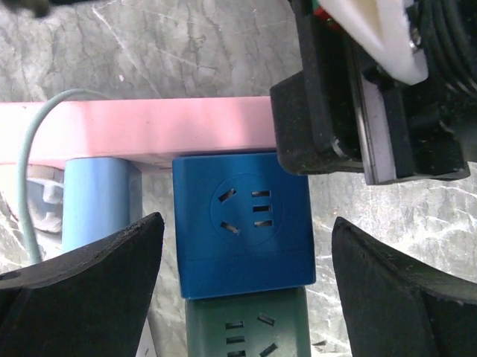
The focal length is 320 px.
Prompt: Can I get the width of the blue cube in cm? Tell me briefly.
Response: Close to 5.6 centimeters.

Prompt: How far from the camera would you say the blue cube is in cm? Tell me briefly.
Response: About 13.4 centimeters.

